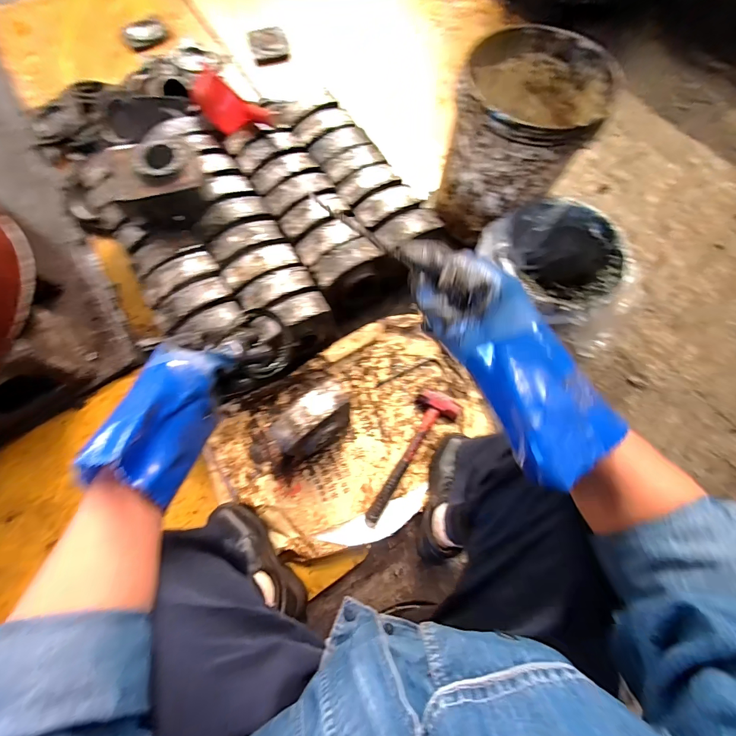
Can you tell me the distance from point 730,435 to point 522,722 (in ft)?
2.964

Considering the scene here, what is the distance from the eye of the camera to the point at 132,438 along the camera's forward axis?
0.861ft

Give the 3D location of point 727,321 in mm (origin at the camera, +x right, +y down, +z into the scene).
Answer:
(863, -112, 818)

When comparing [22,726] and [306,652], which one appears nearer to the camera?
[22,726]

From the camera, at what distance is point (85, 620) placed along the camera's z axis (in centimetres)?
23.2

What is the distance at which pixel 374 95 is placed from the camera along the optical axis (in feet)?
4.114

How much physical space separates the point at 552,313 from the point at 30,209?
132.4cm

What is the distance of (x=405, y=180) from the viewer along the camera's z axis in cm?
143.7

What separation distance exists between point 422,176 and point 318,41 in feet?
1.891

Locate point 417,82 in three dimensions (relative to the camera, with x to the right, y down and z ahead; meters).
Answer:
(0.183, -1.053, 1.257)

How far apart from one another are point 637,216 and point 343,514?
1064 mm

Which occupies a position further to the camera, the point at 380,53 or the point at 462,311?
the point at 380,53

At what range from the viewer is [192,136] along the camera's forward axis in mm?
798

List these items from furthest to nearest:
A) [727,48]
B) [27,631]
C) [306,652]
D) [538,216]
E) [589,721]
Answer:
[727,48] → [538,216] → [306,652] → [27,631] → [589,721]

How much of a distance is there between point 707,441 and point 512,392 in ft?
2.647

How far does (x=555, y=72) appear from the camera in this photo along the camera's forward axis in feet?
2.401

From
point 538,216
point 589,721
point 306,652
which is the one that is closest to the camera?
point 589,721

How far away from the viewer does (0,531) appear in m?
0.738

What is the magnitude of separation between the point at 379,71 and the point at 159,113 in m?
0.796

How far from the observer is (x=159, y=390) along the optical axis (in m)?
0.301

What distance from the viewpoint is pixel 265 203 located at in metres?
0.775

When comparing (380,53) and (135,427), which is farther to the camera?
(380,53)

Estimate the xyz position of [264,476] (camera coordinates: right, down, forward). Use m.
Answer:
(-0.227, 0.238, 0.744)
